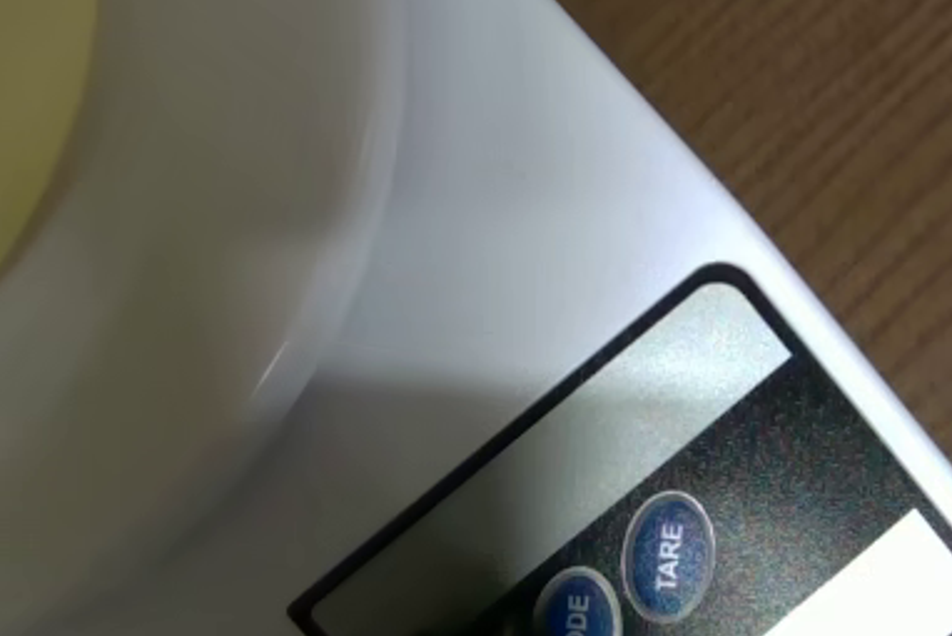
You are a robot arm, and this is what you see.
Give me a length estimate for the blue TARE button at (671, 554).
~1.6 centimeters
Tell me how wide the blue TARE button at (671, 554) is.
~1.1 centimeters
